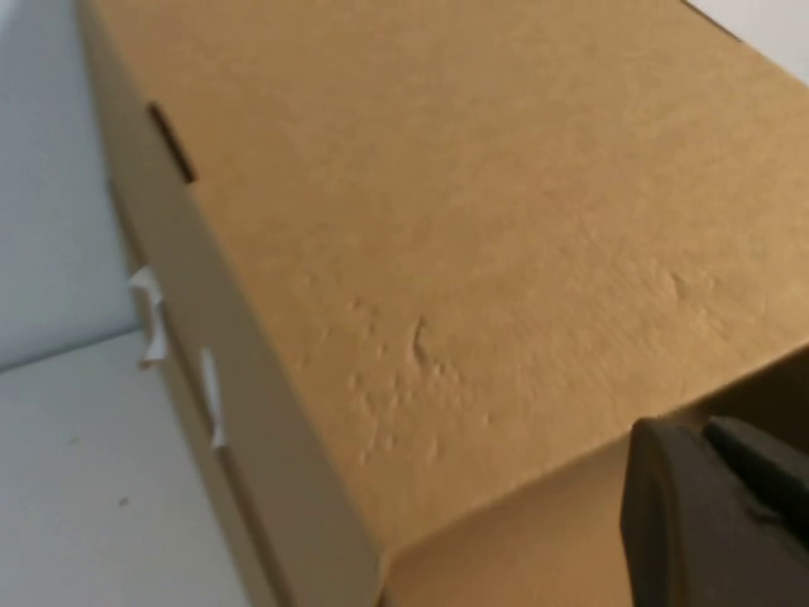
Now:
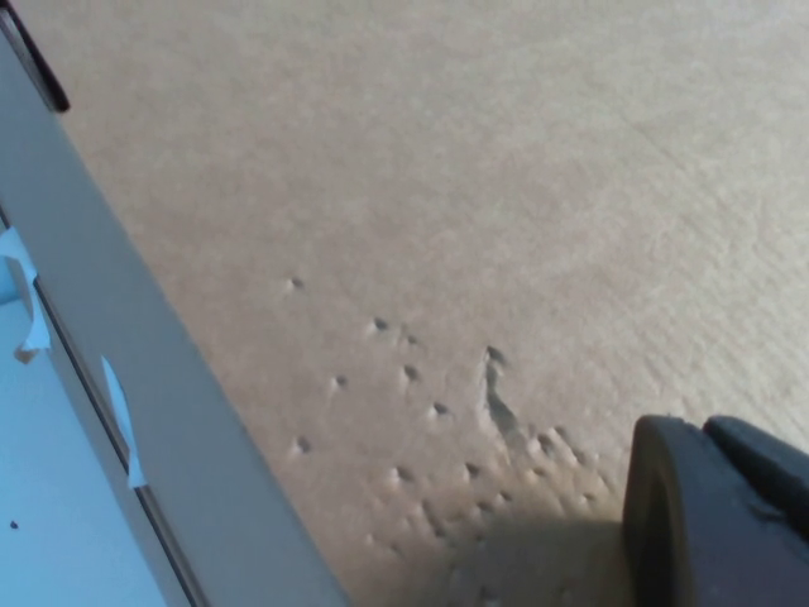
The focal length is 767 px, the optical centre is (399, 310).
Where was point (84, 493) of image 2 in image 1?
[180, 482]
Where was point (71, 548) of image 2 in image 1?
[168, 523]
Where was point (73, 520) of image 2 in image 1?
[171, 502]
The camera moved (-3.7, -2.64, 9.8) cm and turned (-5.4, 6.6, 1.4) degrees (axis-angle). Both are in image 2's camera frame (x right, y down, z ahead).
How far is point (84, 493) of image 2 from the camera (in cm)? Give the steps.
Match in image 1: (180, 482)
Lens distortion: small
With the camera's turn undone = (180, 482) rotated by (5.4, -6.6, -1.4) degrees = (89, 419)
Disparity in y = 419 - 493 = -74 px
Pixels from centre = 419 - 310 = 109 px
Depth = (focal length × move down - pixels from centre × move ahead) / disparity = (767 × (-2.64) - 109 × 9.8) / (-74) = (-2024.88 - 1068.2) / (-74) = -3093.08 / (-74) = 41.8 cm
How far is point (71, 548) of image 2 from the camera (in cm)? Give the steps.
Match in image 1: (168, 523)
Lens distortion: small
With the camera's turn undone = (168, 523) rotated by (5.4, -6.6, -1.4) degrees = (79, 461)
Disparity in y = 461 - 548 = -87 px
Pixels from centre = 461 - 310 = 151 px
Depth = (focal length × move down - pixels from centre × move ahead) / disparity = (767 × (-2.64) - 151 × 9.8) / (-87) = (-2024.88 - 1479.8) / (-87) = -3504.68 / (-87) = 40.3 cm
